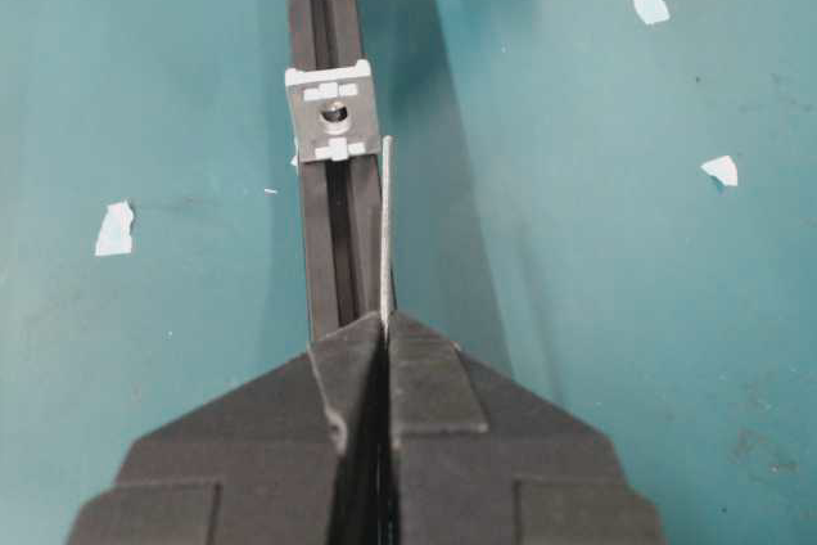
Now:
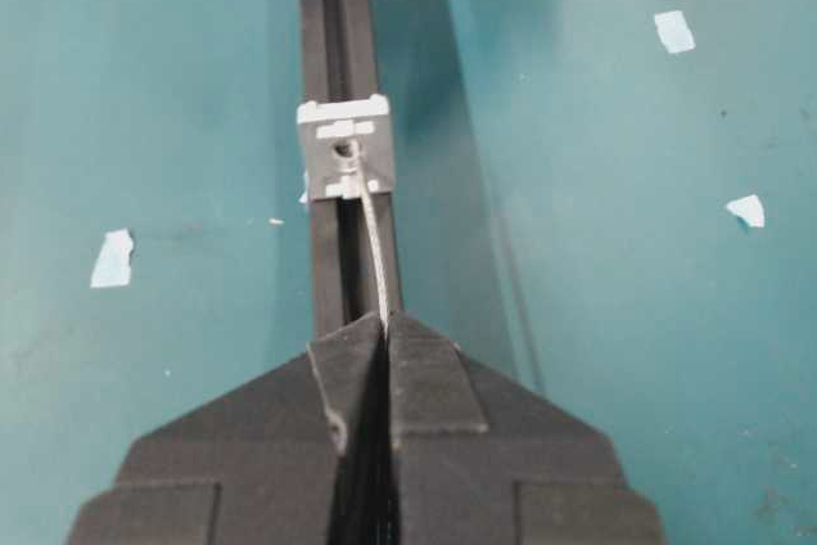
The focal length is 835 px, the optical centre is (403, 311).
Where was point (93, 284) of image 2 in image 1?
[96, 253]
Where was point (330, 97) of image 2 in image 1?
[317, 65]
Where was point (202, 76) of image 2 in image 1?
[195, 55]
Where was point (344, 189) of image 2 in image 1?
[333, 152]
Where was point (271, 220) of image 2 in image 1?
[266, 190]
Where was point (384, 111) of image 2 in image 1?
[366, 72]
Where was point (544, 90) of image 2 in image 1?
[525, 61]
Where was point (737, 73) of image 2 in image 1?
[711, 42]
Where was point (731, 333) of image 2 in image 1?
[707, 285]
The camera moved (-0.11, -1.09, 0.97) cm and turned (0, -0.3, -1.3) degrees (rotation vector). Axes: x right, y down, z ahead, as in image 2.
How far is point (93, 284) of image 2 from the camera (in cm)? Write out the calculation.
In image 1: (96, 253)
Lens distortion: small
Corrected for the turn = (96, 253) rotated by (0, 0.3, 1.3) degrees = (102, 246)
Shift in y = 246 - 284 = -38 px
Pixels from centre = 246 - 311 = -65 px
Depth = (focal length × move down - pixels from centre × move ahead) / shift = (835 × (-1.09) - (-65) × 0.97) / (-38) = (-910.15 - (-63.05)) / (-38) = -847.1 / (-38) = 22.3 cm
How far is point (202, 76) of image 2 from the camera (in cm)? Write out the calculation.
In image 1: (195, 55)
Lens distortion: small
Corrected for the turn = (195, 55) rotated by (0, 0.3, 1.3) degrees = (205, 51)
Shift in y = 51 - 76 = -25 px
Pixels from centre = 51 - 311 = -260 px
Depth = (focal length × move down - pixels from centre × move ahead) / shift = (835 × (-1.09) - (-260) × 0.97) / (-25) = (-910.15 - (-252.2)) / (-25) = -657.95 / (-25) = 26.3 cm
